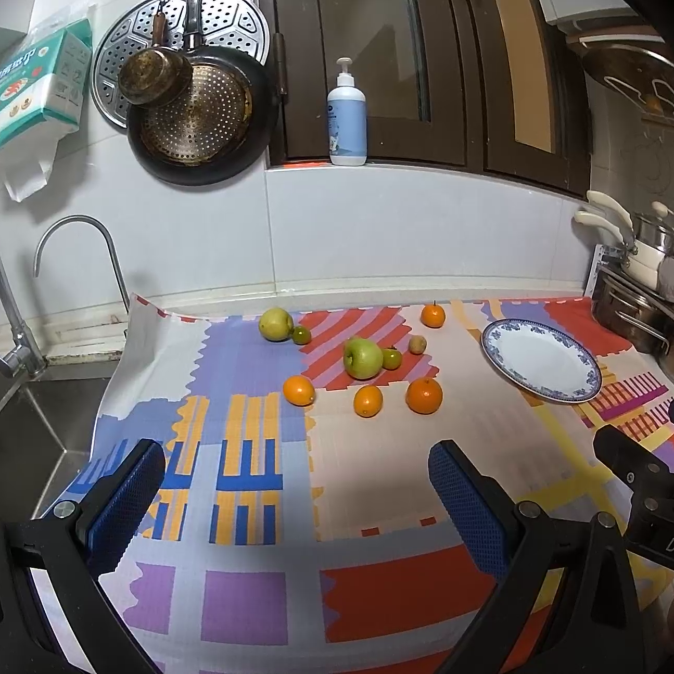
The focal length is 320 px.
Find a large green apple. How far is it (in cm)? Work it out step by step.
Position in the image: (362, 355)
Edge pixels: (343, 357), (383, 359)
Apparent size = sqrt((383 - 343)**2 + (359 - 357)**2) = 40 px
True size ~ 4.8 cm
Depth = focal length * true size / apparent size = 320 * 4.8 / 40 = 38.4 cm
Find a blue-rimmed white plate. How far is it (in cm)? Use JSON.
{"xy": [535, 355], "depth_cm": 39.7}
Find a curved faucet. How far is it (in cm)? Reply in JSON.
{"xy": [79, 217], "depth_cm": 32.5}
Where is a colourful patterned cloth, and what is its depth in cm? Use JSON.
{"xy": [295, 538], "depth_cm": 22.4}
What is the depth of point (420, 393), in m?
0.322
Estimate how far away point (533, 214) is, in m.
0.447
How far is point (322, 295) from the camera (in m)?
0.521
